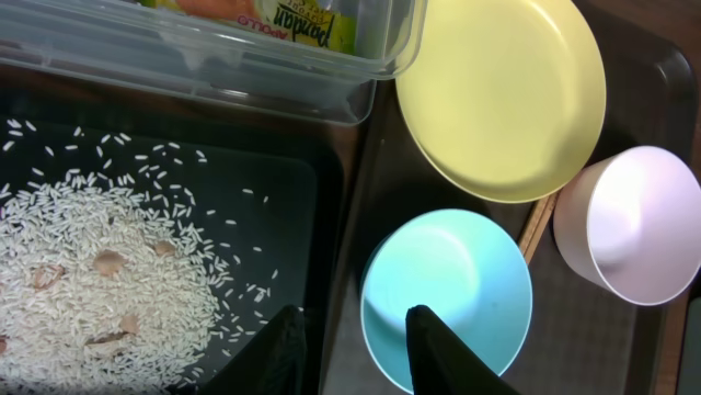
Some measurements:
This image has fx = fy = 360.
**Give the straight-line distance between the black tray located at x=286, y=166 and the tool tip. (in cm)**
17.0

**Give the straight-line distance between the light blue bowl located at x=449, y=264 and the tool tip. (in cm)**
19.4

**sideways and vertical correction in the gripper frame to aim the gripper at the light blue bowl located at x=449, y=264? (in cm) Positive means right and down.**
7.4, 9.4

